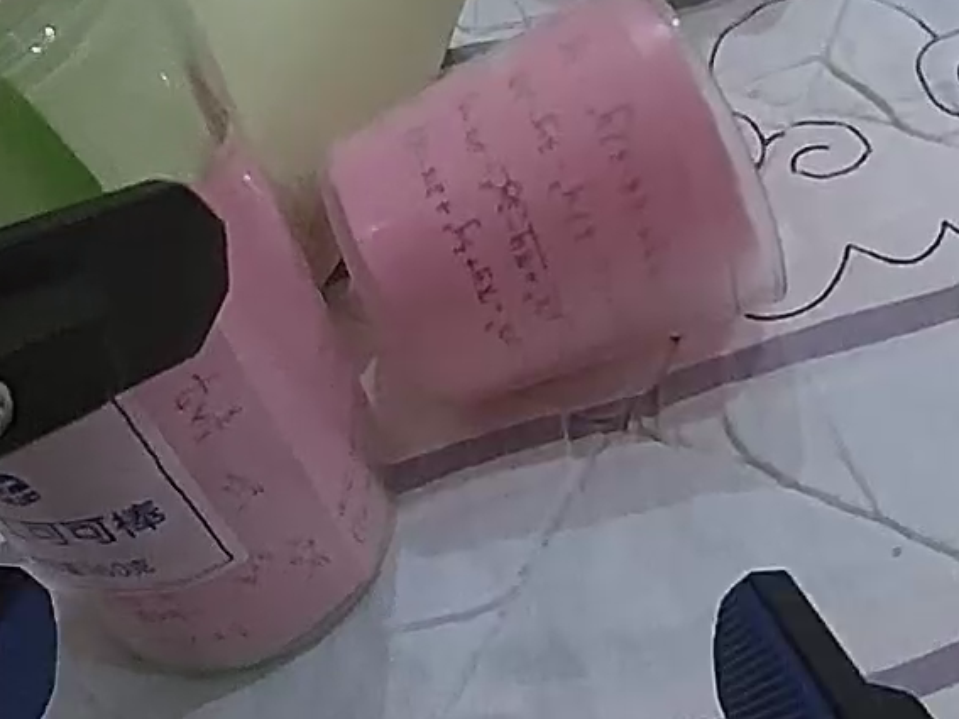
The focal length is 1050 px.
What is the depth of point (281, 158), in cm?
20.1
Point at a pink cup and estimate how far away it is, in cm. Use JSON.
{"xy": [553, 214], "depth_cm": 17.0}
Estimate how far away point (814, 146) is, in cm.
22.3
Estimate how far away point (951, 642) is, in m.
0.143
